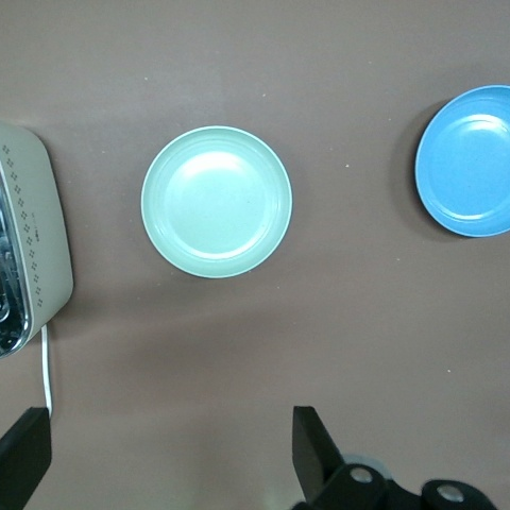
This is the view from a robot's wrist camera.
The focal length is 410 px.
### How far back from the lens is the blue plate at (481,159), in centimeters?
The camera is 55.6 cm from the blue plate at (481,159).

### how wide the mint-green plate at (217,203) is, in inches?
7.8 in, roughly.

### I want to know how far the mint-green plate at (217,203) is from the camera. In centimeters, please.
55.9 cm or so.

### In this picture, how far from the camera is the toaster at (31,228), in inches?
The depth is 16.8 in.

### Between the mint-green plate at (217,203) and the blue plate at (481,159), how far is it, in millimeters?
That's roughly 366 mm.

